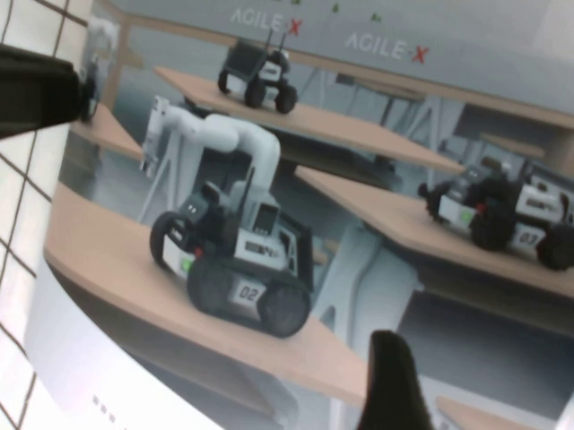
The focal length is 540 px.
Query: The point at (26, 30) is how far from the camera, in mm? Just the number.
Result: 257
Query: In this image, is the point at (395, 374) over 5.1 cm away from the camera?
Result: yes
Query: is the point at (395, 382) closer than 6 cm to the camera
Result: no
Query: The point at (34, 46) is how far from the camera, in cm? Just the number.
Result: 25.3
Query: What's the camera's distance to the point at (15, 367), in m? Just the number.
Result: 0.275
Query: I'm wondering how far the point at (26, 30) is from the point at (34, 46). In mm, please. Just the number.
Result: 11
